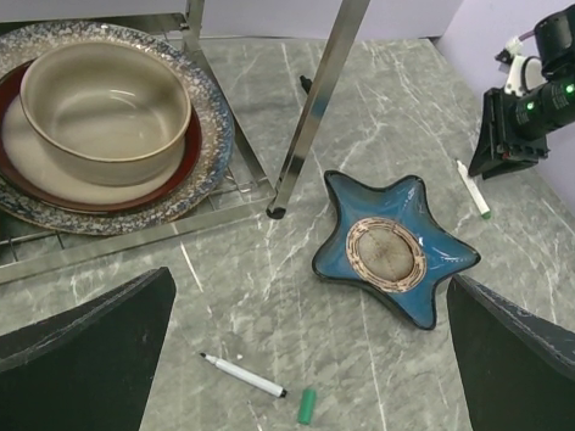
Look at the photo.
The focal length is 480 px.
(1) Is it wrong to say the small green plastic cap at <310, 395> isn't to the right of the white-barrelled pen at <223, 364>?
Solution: yes
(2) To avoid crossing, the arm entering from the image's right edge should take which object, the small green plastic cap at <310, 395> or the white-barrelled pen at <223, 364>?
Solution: the small green plastic cap
